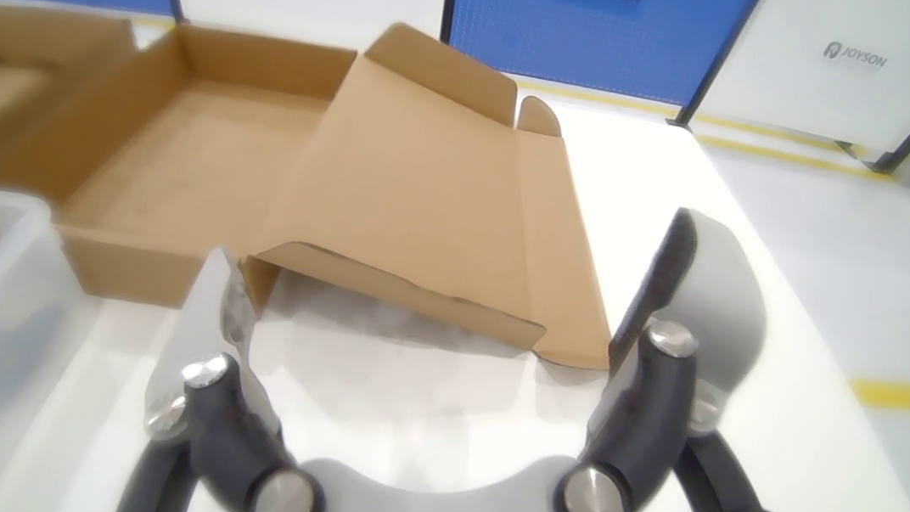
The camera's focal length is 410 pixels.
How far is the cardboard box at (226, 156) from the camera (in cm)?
36.3
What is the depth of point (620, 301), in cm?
35.4
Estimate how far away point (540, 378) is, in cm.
29.2
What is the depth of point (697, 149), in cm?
57.1
